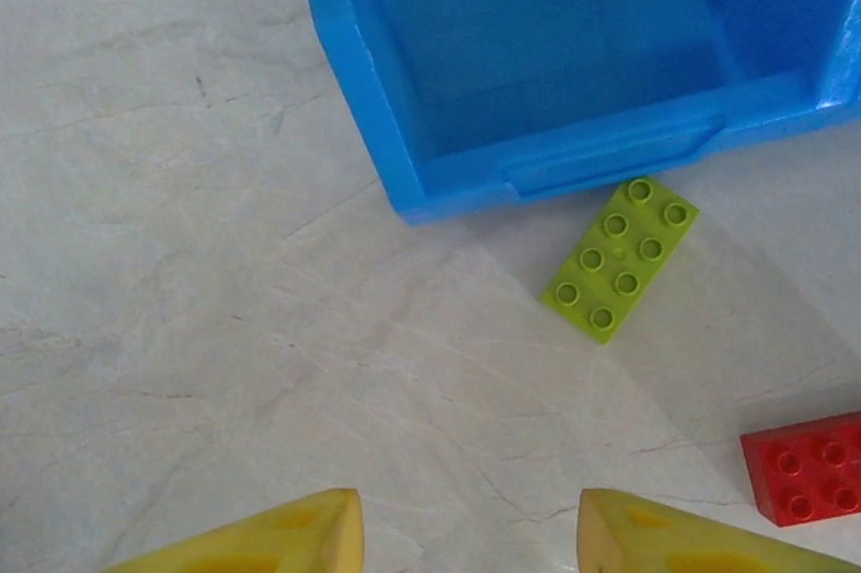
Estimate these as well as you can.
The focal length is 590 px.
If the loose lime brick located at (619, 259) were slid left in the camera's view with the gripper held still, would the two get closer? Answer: yes
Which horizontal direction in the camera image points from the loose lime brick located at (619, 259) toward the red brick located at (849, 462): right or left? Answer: right
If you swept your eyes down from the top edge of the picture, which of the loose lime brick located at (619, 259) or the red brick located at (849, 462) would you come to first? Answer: the loose lime brick
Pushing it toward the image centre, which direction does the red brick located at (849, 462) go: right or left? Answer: left
